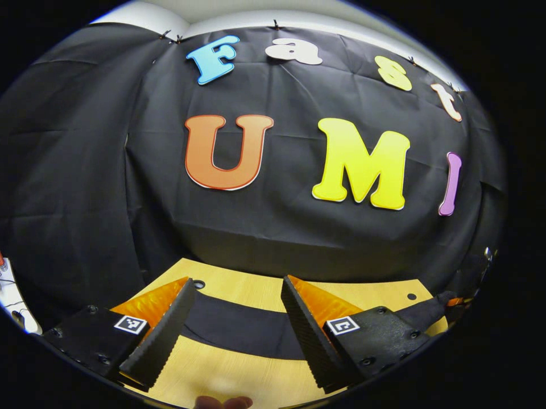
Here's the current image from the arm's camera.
(1) What is the distance between the camera and the surface at (115, 279)? Use a full sentence.
Solution: The picture puts the surface at (115, 279) at a depth of 20.8in.
(2) camera to the surface at (150, 186) distance pls
Tell me briefly.
Solution: From the lens, the surface at (150, 186) is about 23.4in away.
(3) What's the depth to the surface at (289, 195)? Tell me briefly.
Solution: The surface at (289, 195) lies at roughly 22.9in from the camera.
